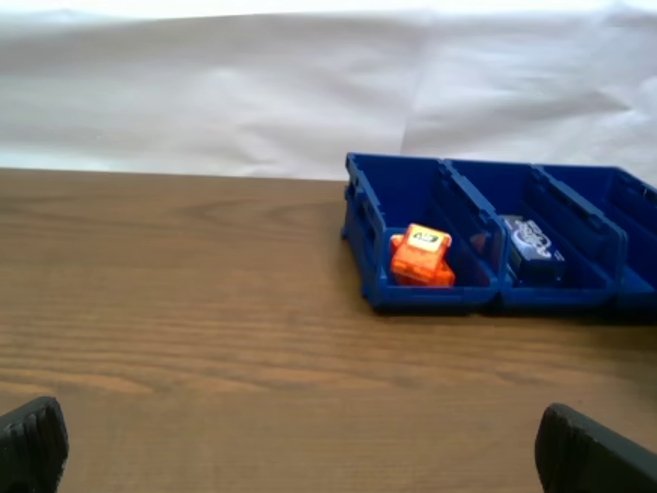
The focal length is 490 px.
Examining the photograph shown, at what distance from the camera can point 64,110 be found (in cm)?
54.9

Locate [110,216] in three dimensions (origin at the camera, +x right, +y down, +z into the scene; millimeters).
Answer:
(-227, -31, 493)

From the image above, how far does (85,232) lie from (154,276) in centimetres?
10.7

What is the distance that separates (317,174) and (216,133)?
0.137 meters

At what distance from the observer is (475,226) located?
0.418 metres

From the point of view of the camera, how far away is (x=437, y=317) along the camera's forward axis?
1.354 feet

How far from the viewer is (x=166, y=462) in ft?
0.872

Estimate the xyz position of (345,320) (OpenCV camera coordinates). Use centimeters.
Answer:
(1.3, 6.0, 39.6)

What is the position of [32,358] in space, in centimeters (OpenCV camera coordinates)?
(-20.2, 7.6, 31.7)

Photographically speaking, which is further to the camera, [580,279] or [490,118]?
[490,118]

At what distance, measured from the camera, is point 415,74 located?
579 millimetres

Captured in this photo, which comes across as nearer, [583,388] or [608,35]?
[583,388]

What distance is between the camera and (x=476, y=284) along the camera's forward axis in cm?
40.4

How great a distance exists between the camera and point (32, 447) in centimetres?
8.4

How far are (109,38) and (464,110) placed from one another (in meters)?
0.421

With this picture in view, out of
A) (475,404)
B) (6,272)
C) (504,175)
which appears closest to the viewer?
(475,404)

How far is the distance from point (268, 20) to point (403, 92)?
176mm

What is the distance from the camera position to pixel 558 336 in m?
0.411

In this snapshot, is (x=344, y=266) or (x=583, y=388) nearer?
(x=583, y=388)

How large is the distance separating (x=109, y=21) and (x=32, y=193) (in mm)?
205

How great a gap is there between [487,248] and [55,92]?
1.621 feet

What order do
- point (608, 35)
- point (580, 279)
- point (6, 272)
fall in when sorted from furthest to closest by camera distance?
1. point (608, 35)
2. point (580, 279)
3. point (6, 272)

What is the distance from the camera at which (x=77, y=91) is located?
21.27 inches
